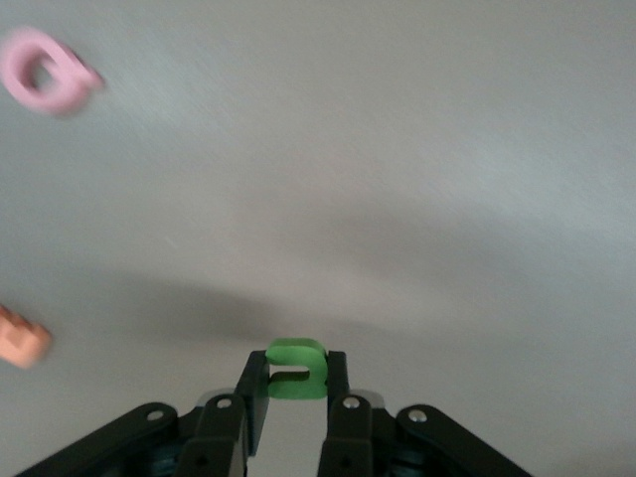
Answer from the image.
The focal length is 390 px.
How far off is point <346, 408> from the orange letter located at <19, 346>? 18.1 centimetres
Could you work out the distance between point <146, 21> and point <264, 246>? 11.8 centimetres
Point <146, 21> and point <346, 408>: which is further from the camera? Point <146, 21>
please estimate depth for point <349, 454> 8.8 centimetres
